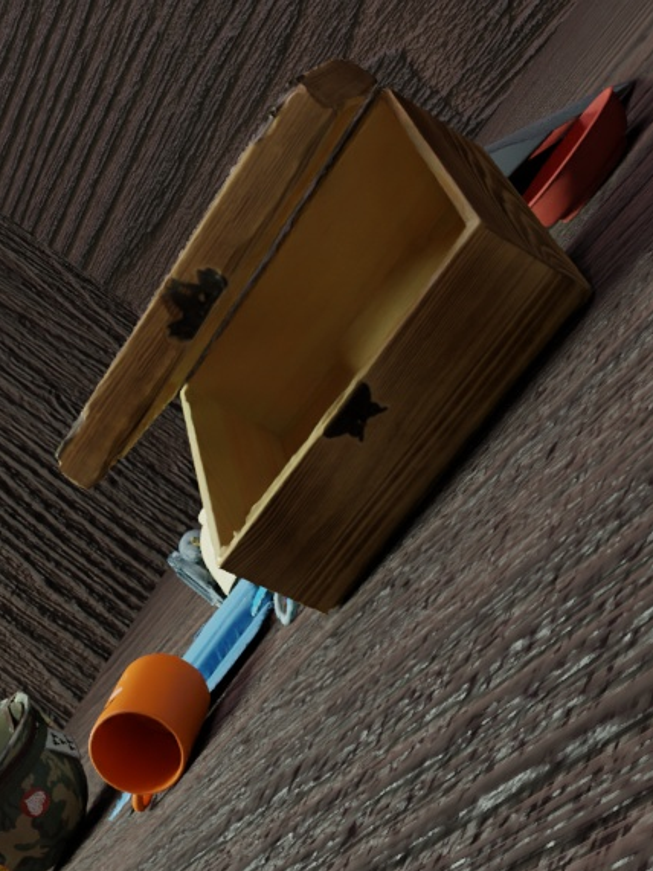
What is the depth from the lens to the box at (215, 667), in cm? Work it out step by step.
Opposite edges: (273, 594), (108, 817)
True size across the view ~ 25.0 cm
Size in the image = sqrt((273 - 108)**2 + (817 - 594)**2) = 277 px
Focal length ~ 1400 px
Depth = focal length * true size / size in the image = 1400 * 25.0 / 277 = 126.4 cm
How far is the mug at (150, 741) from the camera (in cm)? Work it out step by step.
Opposite edges: (186, 660), (117, 789)
True size across the view ~ 11.8 cm
Size in the image = sqrt((186 - 117)**2 + (789 - 660)**2) = 146 px
Depth = focal length * true size / size in the image = 1400 * 11.8 / 146 = 113.2 cm
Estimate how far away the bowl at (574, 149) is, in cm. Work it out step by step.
Opposite edges: (624, 104), (532, 212)
True size across the view ~ 10.9 cm
Size in the image = sqrt((624 - 532)**2 + (212 - 104)**2) = 142 px
Depth = focal length * true size / size in the image = 1400 * 10.9 / 142 = 107.5 cm
